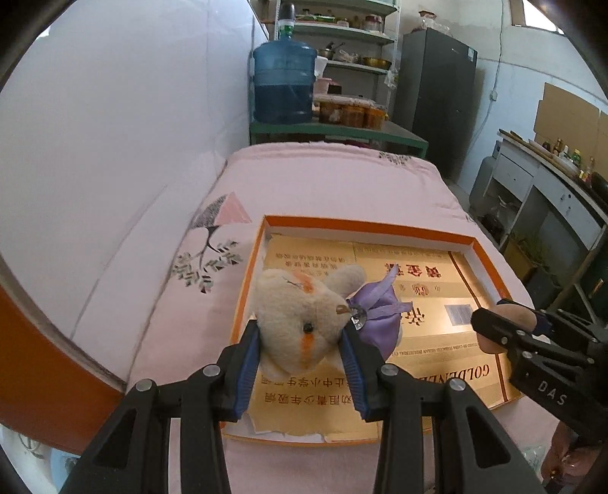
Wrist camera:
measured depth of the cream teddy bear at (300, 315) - 10.7 cm
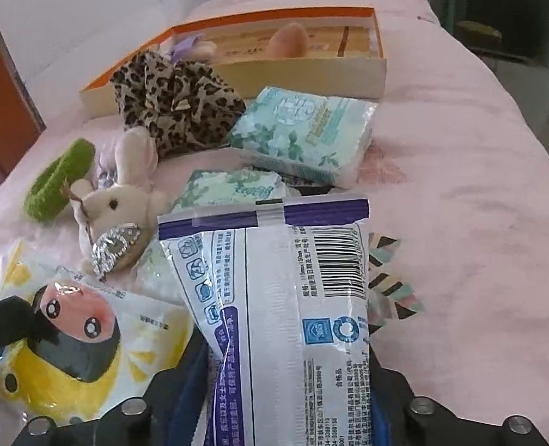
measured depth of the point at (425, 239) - 15.1 cm
